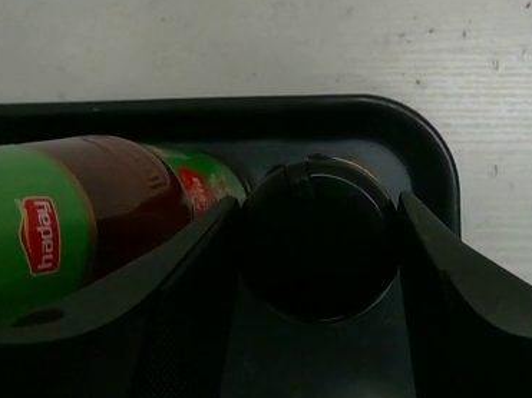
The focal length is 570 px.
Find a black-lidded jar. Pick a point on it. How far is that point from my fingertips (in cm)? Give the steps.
Where the fingertips would meet: pixel (319, 208), depth ≈ 14.9 cm
Black-lidded jar: pixel (314, 251), depth ≈ 13.6 cm
Forward = object depth − fingertip depth = 13.6 − 14.9 = -1.3 cm
Right of the fingertips ≈ -0.1 cm
Down from the fingertips ≈ 0.9 cm
Distance = √(forward² + right² + down²) = √((-1.3)² + (-0.1)² + 0.9²) = 1.6 cm
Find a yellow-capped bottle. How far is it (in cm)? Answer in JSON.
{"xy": [50, 232], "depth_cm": 10.7}
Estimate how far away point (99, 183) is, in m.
0.128
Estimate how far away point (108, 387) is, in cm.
6.3
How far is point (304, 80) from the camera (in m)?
0.248
